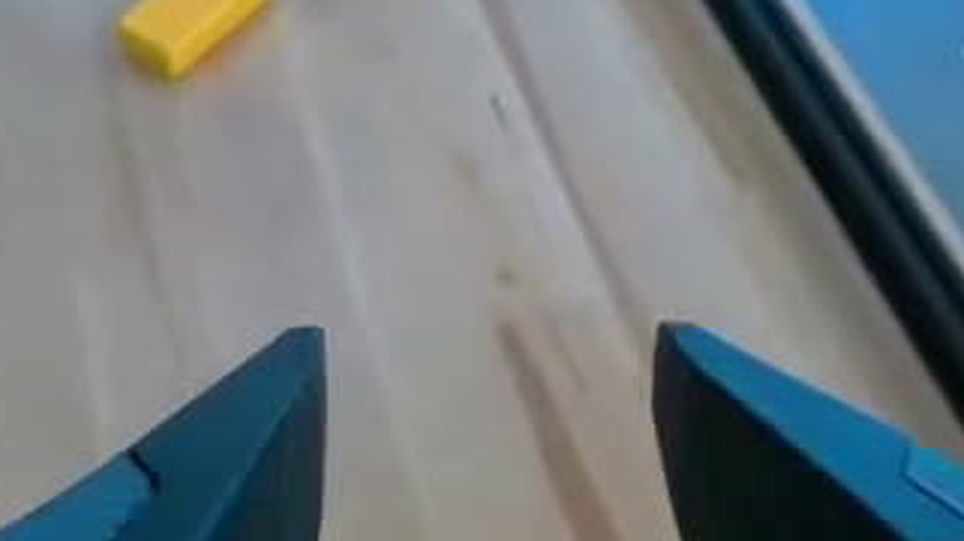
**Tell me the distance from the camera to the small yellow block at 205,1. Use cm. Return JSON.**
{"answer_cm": 38.8}

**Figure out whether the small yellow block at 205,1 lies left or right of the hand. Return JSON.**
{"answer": "left"}

